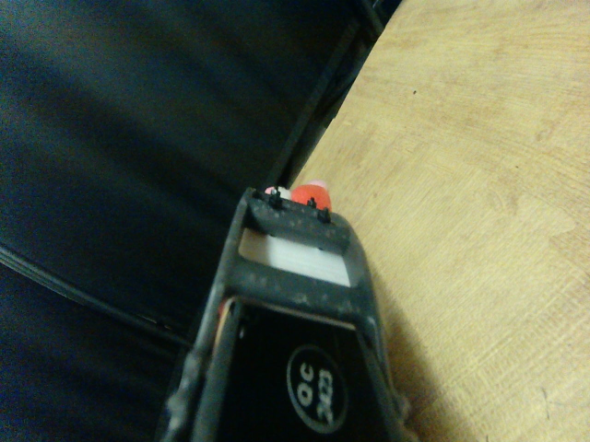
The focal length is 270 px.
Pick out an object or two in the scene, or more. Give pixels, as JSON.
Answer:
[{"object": "red toy", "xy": [306, 195]}]

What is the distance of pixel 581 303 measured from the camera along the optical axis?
13.3cm
